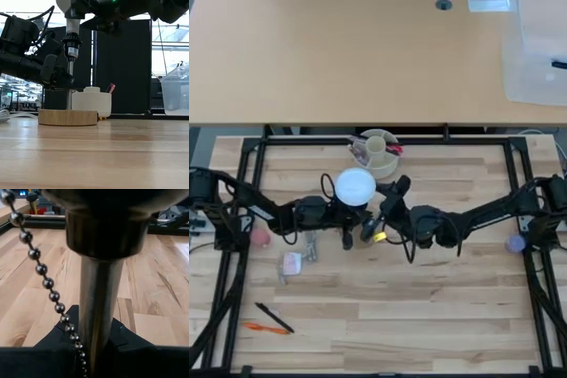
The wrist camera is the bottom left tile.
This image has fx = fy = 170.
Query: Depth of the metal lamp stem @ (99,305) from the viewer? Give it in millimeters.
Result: 59 mm.
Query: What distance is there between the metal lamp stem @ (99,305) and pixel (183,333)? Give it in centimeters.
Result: 20.9 cm.
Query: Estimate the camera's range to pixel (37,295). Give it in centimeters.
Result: 26.4 cm.
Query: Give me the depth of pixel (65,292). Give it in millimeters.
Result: 278 mm.
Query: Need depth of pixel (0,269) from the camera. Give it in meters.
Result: 0.317 m.
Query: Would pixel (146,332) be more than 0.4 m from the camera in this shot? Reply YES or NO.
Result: NO.
